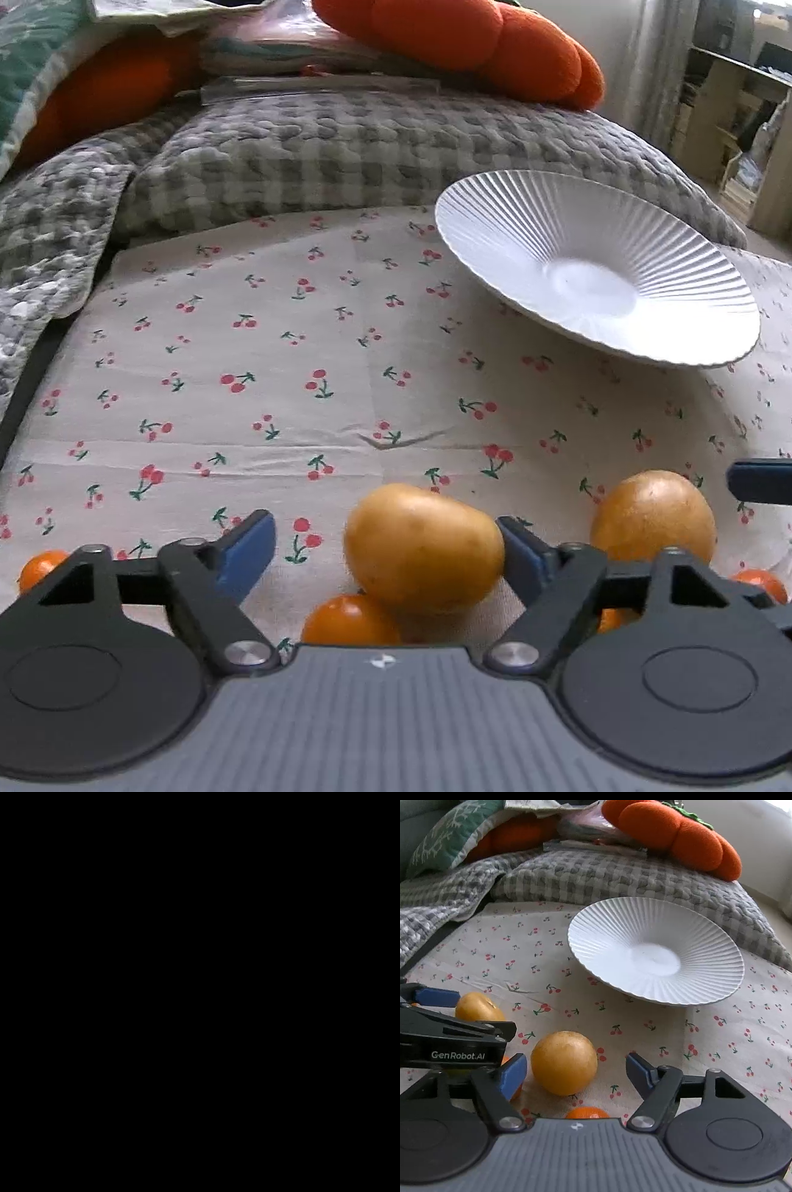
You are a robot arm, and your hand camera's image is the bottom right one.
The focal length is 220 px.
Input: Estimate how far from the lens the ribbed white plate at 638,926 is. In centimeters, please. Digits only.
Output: 30.1
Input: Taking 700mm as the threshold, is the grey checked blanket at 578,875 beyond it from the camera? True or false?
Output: False.
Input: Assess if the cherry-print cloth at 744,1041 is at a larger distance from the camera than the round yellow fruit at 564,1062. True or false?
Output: True.
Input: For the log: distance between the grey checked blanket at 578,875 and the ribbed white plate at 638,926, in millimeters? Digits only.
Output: 156
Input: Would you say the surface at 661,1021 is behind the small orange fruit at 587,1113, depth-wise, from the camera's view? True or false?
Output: True.
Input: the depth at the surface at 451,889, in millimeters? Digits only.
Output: 354
